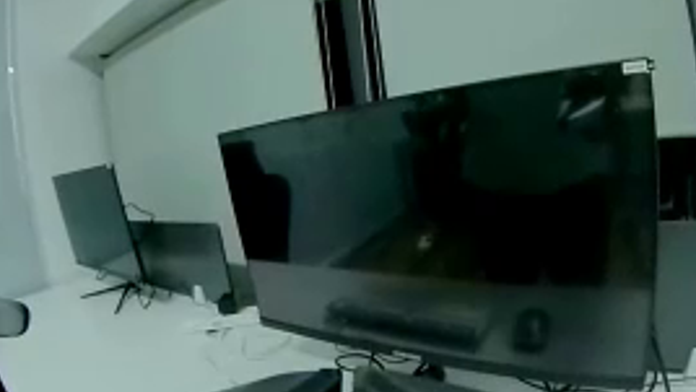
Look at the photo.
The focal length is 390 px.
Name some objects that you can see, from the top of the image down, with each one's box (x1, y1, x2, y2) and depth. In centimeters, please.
black computer monitor: [221, 62, 657, 387]; 41.1 cm
black computer monitor: [55, 166, 143, 283]; 113.0 cm
black computer monitor: [132, 221, 234, 304]; 115.2 cm

